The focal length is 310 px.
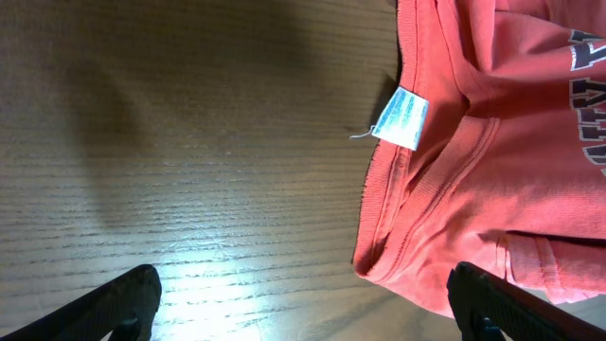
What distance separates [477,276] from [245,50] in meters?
0.137

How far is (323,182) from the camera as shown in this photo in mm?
182

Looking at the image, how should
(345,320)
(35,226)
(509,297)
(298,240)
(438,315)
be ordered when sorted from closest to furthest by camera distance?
(509,297) → (35,226) → (298,240) → (345,320) → (438,315)

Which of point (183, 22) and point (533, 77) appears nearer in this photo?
point (183, 22)

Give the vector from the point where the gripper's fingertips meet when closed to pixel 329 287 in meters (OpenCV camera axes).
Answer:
(0.016, 0.040, 0.100)

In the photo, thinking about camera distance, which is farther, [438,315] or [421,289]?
[438,315]

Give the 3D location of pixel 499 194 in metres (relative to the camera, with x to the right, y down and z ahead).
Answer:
(0.117, 0.014, 0.183)

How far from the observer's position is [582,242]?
17.6cm

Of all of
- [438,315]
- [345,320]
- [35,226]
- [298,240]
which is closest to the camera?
[35,226]

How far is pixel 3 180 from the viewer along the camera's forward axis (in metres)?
0.124

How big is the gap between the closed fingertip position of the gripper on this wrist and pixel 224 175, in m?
0.082

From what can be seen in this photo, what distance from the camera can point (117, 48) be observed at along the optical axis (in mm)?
132

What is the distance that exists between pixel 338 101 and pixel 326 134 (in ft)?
0.065

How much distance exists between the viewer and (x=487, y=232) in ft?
0.625

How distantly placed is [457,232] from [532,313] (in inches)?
5.52

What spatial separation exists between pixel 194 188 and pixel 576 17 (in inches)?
11.39

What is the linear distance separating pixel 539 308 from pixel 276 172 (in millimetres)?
127

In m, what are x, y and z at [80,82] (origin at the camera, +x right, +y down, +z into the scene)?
(-0.095, -0.038, 0.129)

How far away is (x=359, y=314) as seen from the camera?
0.209 metres

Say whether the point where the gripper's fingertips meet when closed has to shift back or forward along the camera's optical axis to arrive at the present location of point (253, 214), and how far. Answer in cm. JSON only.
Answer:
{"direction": "forward", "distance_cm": 7.3}

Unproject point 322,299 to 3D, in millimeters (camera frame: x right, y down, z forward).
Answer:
(11, 82, 195)

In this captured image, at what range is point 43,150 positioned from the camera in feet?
0.418

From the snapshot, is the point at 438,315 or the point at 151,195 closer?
the point at 151,195

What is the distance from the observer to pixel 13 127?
0.402 feet

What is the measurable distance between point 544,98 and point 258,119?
7.20 inches

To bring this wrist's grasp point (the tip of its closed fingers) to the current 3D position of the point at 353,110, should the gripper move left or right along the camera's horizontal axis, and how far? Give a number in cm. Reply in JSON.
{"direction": "right", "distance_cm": 3.0}

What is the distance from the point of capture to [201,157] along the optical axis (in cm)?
15.3
